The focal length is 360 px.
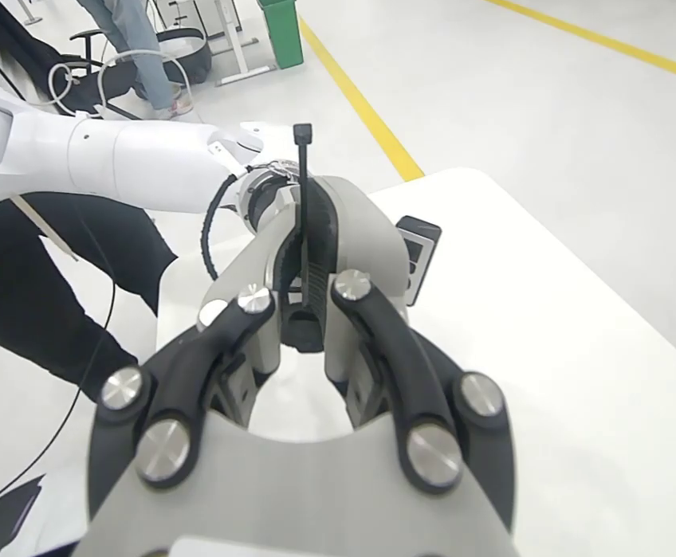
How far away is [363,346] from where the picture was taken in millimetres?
89

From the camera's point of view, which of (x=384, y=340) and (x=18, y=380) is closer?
(x=384, y=340)

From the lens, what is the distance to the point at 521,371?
1.525ft

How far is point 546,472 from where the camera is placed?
1.359 ft

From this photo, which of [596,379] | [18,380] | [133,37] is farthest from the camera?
[133,37]

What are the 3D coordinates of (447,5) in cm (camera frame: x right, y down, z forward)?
(95.9, -236.4, 273.0)

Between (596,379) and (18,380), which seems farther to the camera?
(18,380)

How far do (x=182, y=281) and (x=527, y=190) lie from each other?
4.807 feet

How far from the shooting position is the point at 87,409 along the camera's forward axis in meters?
1.234

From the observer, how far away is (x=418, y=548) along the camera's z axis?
60 millimetres

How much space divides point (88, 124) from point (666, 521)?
654 millimetres

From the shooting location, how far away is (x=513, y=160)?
1.633 meters

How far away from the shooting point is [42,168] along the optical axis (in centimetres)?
32.3

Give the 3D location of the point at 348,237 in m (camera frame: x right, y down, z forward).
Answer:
(0.003, -0.013, 0.106)

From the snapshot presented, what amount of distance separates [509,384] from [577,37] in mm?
2707

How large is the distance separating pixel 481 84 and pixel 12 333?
2.360m

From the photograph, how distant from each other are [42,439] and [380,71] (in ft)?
8.341

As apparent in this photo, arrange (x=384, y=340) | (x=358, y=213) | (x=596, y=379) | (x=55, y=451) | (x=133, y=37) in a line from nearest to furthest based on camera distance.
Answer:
(x=384, y=340)
(x=358, y=213)
(x=596, y=379)
(x=55, y=451)
(x=133, y=37)

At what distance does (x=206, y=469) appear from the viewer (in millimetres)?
64

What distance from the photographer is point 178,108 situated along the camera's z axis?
7.300 ft

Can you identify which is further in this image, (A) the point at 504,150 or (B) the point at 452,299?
(A) the point at 504,150

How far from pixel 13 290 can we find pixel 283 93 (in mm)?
2103

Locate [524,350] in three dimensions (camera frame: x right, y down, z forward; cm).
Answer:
(21.7, 7.6, 47.7)
